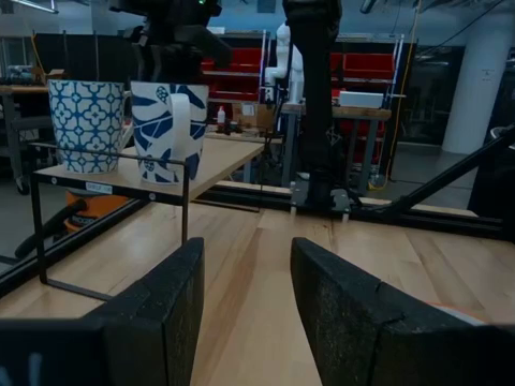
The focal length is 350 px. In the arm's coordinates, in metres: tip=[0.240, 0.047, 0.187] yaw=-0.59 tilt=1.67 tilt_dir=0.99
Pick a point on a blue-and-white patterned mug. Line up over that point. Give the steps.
Blue-and-white patterned mug: pixel (87, 105)
Where the gripper would land: below the picture
Gap right in the picture ≈ -0.164 m
Gap up in the picture ≈ 0.295 m
Picture right, in the arm's axes = (cos(yaw), sin(yaw)) = (cos(-0.59), sin(-0.59)) = (0.831, -0.556)
Picture up, in the arm's axes = (-sin(yaw), cos(yaw)) = (0.556, 0.831)
Move = gap right × picture right + gap up × picture up = -0.164 × (0.831, -0.556) + 0.295 × (0.556, 0.831) = (0.028, 0.336) m
Goal = tip + move = (0.240, 0.047) + (0.028, 0.336) = (0.268, 0.383) m
Distance to move = √(0.028² + 0.336²) = 0.337 m
Lined up to begin with (within 0.02 m)? 0.337 ≥ 0.02, so no
